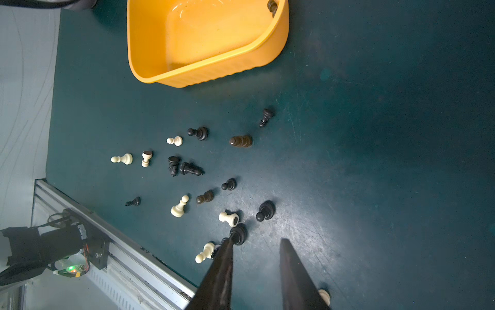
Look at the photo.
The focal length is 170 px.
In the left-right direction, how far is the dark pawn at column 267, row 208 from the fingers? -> From here, 2.1 cm right.
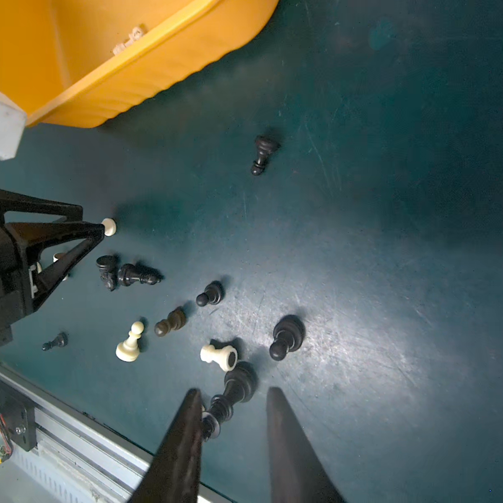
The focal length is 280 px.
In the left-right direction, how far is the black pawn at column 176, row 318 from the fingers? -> From here, 4.3 cm left.
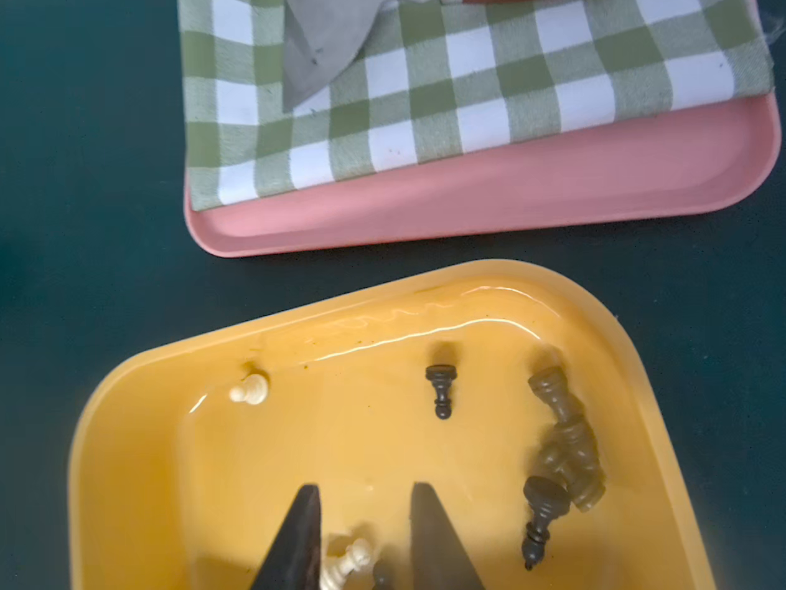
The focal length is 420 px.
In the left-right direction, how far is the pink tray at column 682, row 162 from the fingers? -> From here, 15.6 cm right.
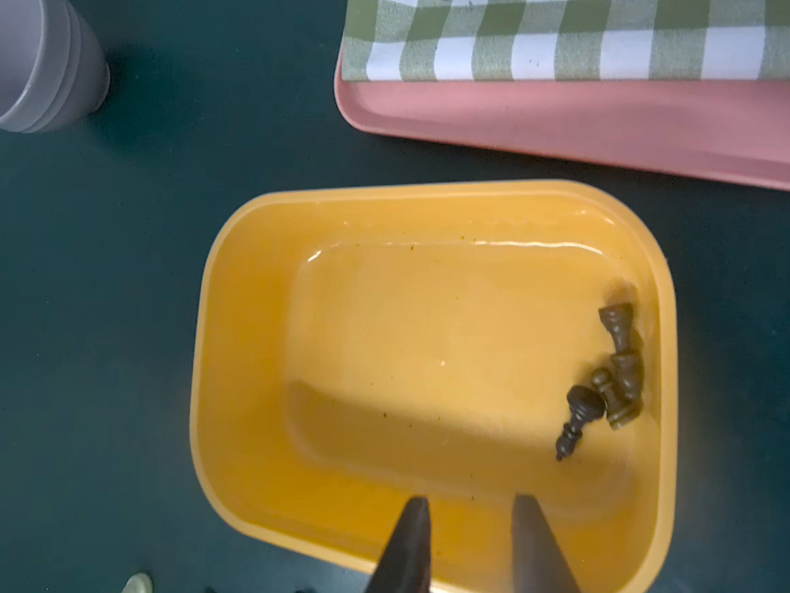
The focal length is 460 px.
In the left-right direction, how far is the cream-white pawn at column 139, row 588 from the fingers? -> From here, 23.5 cm left.
